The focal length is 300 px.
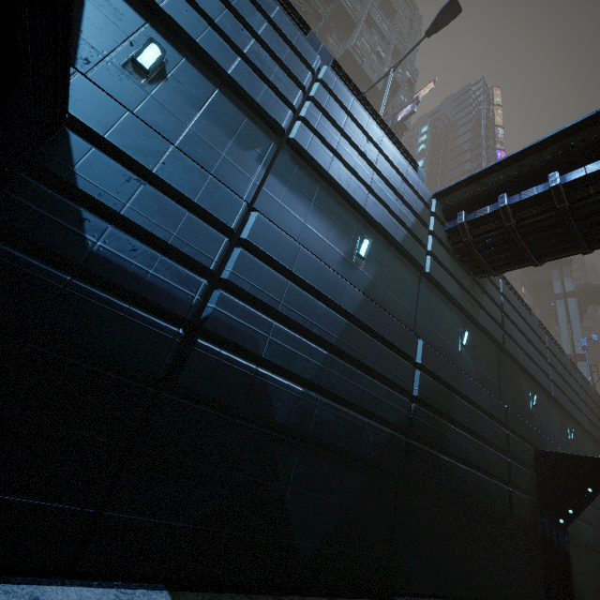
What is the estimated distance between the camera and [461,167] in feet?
175

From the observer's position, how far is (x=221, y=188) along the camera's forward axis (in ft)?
18.3

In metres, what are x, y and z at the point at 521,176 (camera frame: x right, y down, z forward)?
(7.08, -3.94, 9.59)

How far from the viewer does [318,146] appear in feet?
25.2

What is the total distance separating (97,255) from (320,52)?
9.37 meters

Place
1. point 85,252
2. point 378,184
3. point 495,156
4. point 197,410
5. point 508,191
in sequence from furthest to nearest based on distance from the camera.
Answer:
point 495,156 > point 508,191 > point 378,184 > point 197,410 > point 85,252

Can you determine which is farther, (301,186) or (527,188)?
(527,188)

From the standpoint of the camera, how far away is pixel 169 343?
14.5ft

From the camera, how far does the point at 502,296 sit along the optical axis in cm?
1391

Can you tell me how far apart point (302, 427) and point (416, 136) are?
76.0m

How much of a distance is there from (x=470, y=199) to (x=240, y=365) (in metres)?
10.3

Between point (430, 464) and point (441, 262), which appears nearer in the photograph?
point (430, 464)

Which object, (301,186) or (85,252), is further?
(301,186)

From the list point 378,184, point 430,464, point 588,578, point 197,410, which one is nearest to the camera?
point 197,410

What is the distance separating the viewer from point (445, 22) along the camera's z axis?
1736cm

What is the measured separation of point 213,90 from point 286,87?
6.77 ft

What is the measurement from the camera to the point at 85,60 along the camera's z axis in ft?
15.6

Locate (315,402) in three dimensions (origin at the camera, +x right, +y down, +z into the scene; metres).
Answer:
(0.30, 2.01, 5.88)

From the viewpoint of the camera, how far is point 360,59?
1357 inches

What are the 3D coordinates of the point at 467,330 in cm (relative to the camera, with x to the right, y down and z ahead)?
(607, 110, 1088)

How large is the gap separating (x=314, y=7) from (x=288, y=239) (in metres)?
38.8

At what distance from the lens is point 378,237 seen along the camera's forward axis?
349 inches

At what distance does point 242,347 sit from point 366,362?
10.6ft
